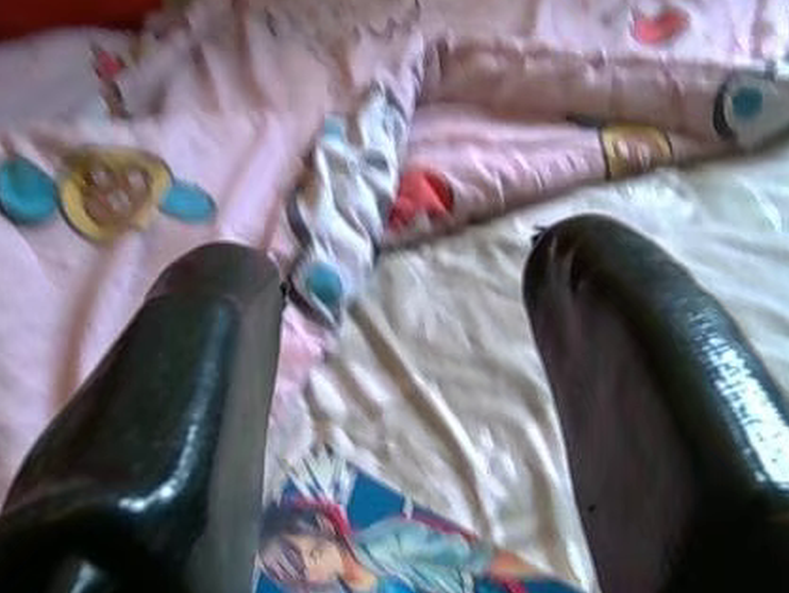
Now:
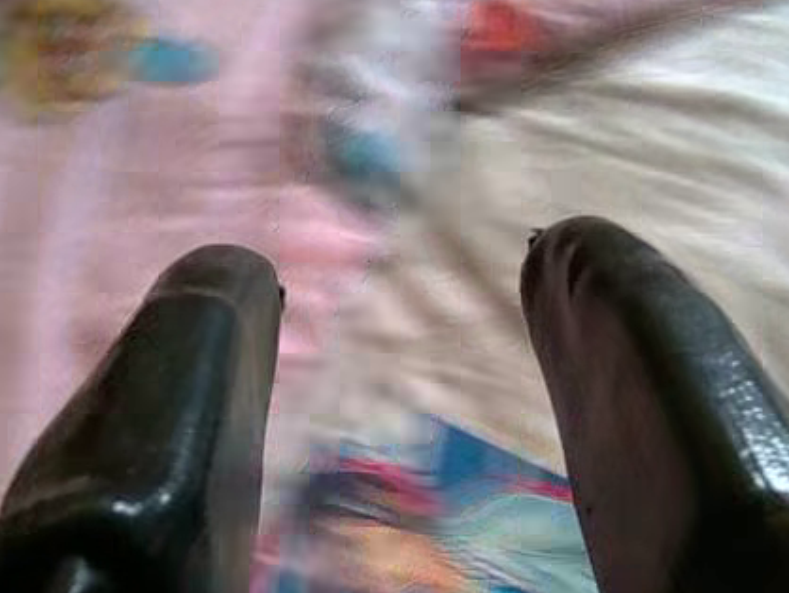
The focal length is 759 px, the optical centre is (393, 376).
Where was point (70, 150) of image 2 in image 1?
[109, 265]
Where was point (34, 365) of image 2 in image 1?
hidden
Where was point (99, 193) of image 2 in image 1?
[128, 297]
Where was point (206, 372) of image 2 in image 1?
on the gripper
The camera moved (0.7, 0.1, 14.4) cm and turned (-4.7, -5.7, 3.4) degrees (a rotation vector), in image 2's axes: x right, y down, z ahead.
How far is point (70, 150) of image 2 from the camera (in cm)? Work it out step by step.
Match in image 1: (109, 265)
Lens distortion: small
Corrected for the turn = (109, 265) rotated by (4.7, 5.7, -3.4) degrees = (181, 220)
Shift in x = 181 - 70 = 111 px
Pixels from centre = 181 - 393 = -212 px
Depth = (focal length · move right - pixels from centre · move ahead) / shift = (759 · 0.7 - (-212) · 14.4) / 111 = (531.3 - (-3052.8)) / 111 = 3584.1 / 111 = 32.3 cm
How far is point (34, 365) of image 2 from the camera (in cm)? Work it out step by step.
Match in image 1: hidden, so can't triangulate
Estimated depth ≈ 28.8 cm
